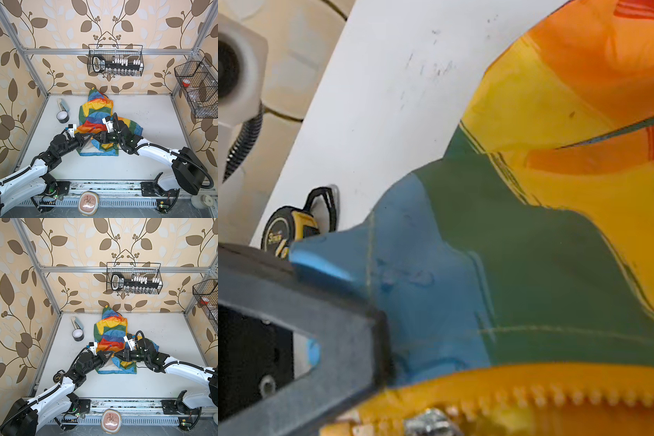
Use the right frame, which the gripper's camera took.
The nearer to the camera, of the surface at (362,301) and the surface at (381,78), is the surface at (362,301).
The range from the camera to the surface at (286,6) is 587 mm.
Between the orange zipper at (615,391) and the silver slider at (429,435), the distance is 38 mm.
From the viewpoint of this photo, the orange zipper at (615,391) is 112 mm away.
